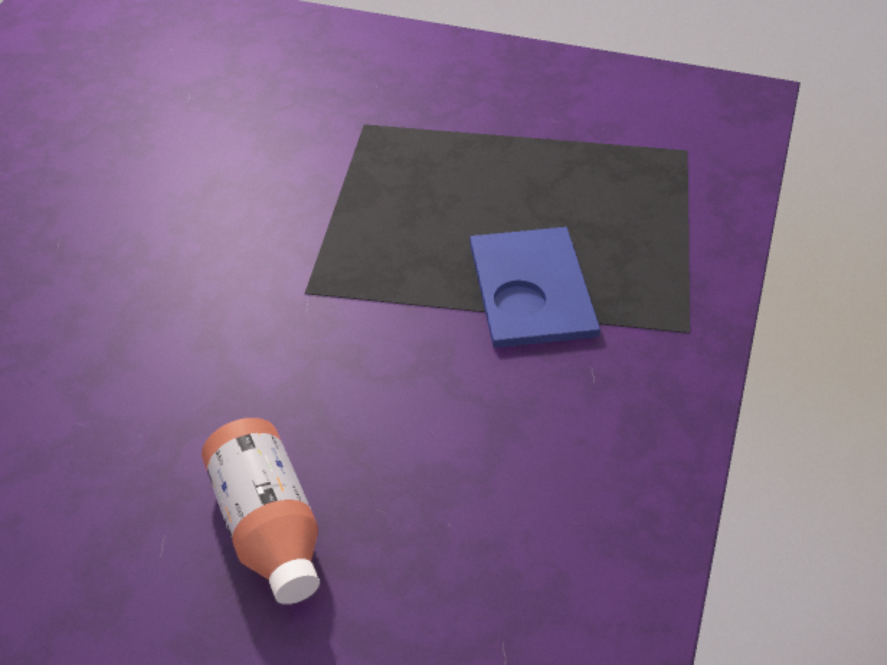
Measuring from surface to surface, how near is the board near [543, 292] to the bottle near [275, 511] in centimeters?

20 centimeters

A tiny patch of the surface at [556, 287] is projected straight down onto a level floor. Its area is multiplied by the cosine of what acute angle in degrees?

0°

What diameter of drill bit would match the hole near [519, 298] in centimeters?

4 centimeters

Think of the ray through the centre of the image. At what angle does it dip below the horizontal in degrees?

47°

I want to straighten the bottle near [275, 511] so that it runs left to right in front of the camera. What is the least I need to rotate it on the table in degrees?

65°

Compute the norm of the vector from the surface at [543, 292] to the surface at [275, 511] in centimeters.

32 centimeters

